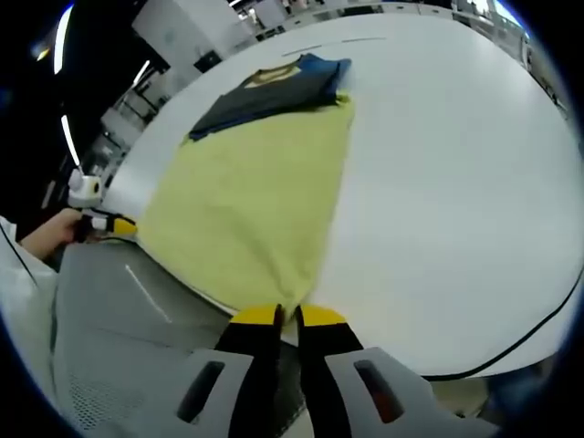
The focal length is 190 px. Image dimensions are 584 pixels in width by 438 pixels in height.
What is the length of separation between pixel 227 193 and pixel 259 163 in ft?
0.16

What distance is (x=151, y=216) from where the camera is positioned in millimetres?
292

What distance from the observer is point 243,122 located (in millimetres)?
268

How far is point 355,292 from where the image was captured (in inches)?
4.30

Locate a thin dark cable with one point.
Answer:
[541,324]

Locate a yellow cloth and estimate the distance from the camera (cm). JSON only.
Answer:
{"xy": [255, 201], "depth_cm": 18.0}

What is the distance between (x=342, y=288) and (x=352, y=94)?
21.6 centimetres

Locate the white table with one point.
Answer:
(456, 164)

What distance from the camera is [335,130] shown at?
17.4 centimetres

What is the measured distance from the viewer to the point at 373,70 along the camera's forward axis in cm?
20.0

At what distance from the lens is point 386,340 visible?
0.09 meters

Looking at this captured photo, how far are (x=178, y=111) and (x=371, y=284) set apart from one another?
0.95m

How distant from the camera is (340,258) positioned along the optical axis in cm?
12.3

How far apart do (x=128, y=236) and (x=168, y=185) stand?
13.8 cm

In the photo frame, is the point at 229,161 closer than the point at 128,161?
Yes

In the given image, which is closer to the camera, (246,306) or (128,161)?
(246,306)

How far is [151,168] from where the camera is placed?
439mm

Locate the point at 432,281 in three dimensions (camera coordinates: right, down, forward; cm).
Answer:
(8.7, 3.7, 8.9)

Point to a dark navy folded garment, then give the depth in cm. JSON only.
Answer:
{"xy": [265, 96], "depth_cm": 27.0}

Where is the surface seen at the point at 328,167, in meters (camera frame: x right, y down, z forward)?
(0.033, -0.045, 0.159)

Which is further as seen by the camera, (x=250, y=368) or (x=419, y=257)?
(x=419, y=257)
